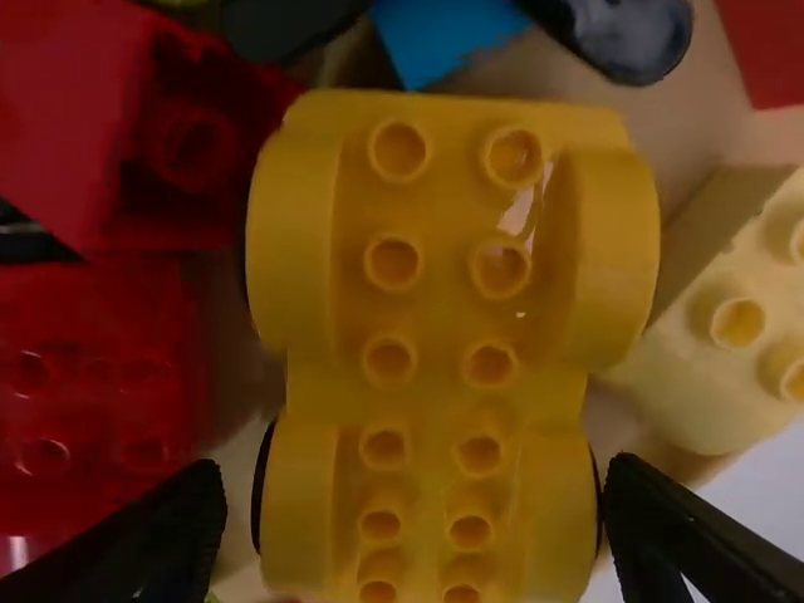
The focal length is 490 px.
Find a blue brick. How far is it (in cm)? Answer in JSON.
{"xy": [446, 32], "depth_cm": 6.8}
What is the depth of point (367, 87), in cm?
8.6
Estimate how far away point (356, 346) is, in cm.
7.6
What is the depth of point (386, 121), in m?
0.066
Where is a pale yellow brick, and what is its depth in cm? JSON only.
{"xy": [735, 308], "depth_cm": 7.7}
